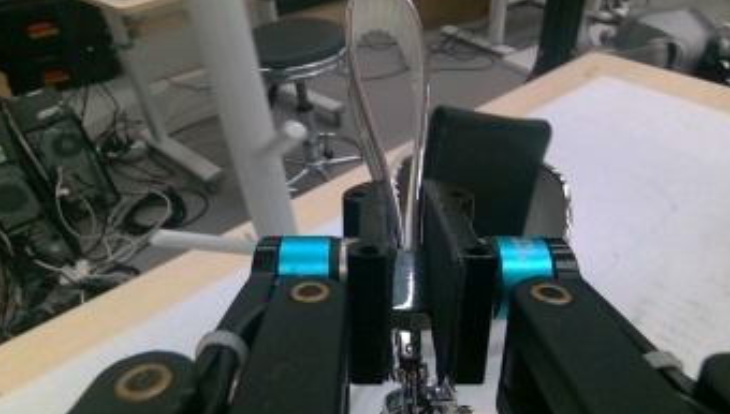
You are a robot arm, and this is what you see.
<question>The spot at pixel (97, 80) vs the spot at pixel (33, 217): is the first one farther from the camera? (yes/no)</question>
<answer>yes</answer>
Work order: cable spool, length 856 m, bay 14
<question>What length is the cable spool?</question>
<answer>856 m</answer>
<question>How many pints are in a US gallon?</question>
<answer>There are 8 pints in a US gallon.</answer>
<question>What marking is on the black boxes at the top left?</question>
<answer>Small red-orange patches</answer>
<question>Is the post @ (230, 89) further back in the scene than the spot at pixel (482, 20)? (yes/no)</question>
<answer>no</answer>
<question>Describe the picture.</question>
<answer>A black robot gripper with bright blue parts holds a shiny metal object over a white-topped table, with a stool, cables and computer equipment in the background.</answer>
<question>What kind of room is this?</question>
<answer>A cluttered lab or workshop</answer>
